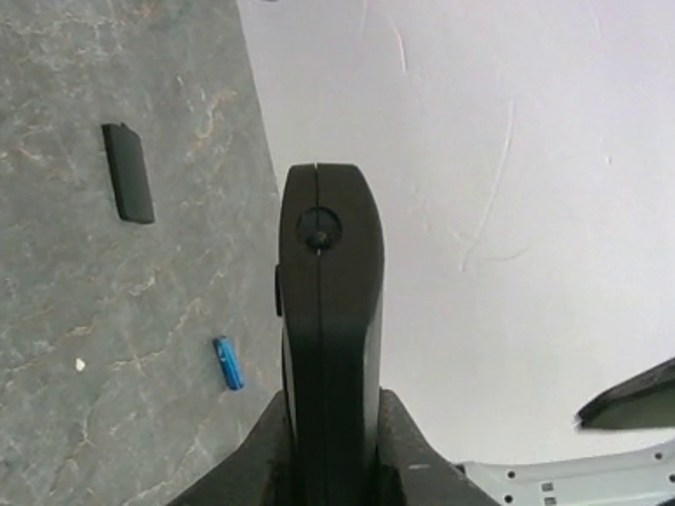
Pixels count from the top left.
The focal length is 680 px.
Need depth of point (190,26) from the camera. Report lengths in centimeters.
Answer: around 59.8 cm
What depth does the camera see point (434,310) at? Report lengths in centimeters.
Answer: around 80.2 cm
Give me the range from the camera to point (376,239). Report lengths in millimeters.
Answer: around 88 mm
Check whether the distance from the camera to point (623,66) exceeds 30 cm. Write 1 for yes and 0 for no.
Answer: 1
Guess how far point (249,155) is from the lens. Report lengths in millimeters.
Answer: around 695 mm
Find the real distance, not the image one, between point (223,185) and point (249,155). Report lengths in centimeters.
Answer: around 10.9 cm
